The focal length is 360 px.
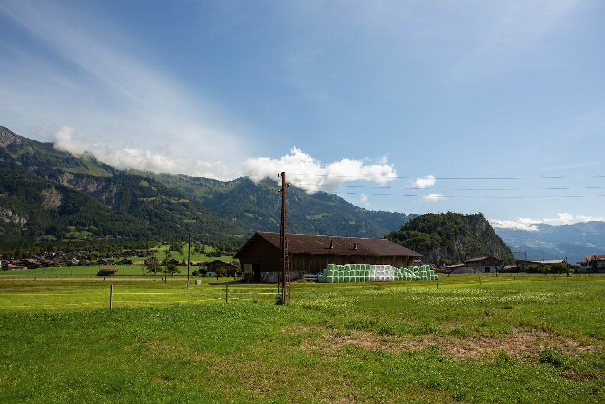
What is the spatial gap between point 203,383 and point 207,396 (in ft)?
3.84

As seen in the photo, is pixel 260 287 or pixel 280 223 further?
pixel 260 287

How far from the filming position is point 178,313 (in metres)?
23.4

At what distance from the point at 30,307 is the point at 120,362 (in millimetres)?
18449

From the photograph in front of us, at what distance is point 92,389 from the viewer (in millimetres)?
10500

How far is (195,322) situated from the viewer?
2066cm

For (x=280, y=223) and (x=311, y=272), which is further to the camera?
(x=311, y=272)

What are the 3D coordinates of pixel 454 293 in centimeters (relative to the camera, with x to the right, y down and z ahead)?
(1704, 1024, 4022)

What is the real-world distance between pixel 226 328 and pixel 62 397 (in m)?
9.73

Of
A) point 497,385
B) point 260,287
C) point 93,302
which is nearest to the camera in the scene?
point 497,385

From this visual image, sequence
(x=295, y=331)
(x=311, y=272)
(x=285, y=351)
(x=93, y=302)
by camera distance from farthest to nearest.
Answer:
(x=311, y=272), (x=93, y=302), (x=295, y=331), (x=285, y=351)

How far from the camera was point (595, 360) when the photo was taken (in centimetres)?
1292

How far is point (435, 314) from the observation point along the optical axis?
78.6ft

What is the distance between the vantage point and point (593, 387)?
10617mm

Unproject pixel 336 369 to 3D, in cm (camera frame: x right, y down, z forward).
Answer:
(123, 605, 1295)

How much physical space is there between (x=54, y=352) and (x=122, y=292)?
34074 millimetres

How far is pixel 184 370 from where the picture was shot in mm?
12594

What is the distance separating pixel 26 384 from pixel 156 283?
6852cm

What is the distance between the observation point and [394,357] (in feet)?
46.4

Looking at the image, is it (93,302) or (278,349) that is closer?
(278,349)

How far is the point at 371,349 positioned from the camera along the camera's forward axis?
15.6m

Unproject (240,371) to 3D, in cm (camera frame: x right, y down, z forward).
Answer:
(-221, 603, 1273)

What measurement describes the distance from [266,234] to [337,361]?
66.9m
